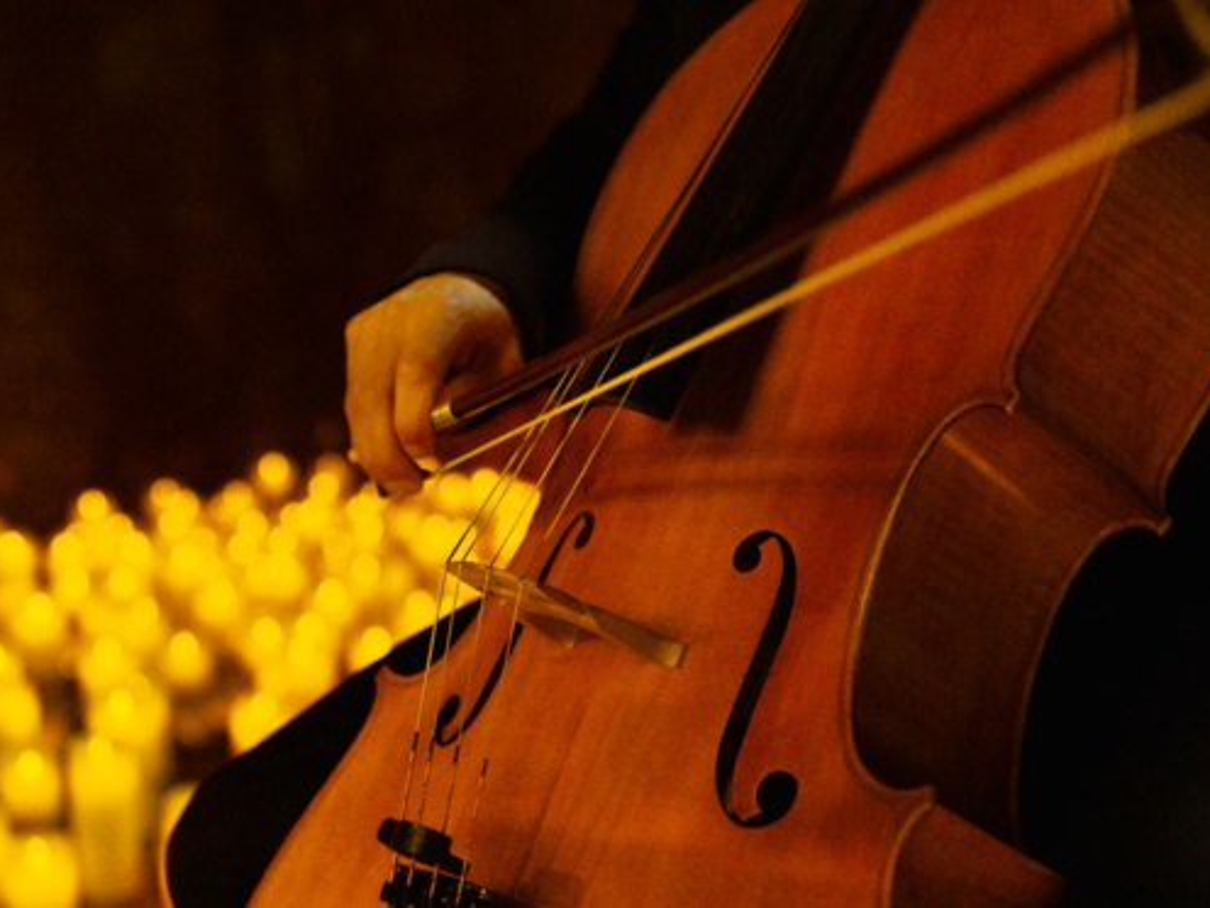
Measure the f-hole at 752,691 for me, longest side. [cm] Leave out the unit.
13.3

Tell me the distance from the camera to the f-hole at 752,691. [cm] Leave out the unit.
101.4

